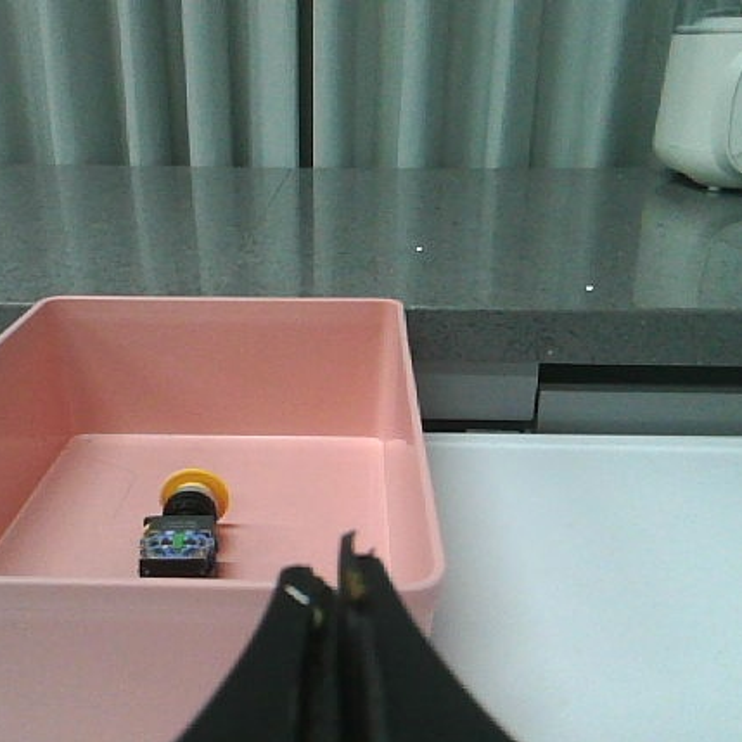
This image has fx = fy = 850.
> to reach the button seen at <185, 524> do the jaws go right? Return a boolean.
false
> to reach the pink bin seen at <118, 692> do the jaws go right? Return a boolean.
false
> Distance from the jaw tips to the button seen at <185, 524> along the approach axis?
288 mm
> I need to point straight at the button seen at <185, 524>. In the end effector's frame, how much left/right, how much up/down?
73 mm left, 145 mm down
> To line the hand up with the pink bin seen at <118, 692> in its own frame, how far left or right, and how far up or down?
75 mm left, 134 mm down
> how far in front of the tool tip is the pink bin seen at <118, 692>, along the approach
148 mm
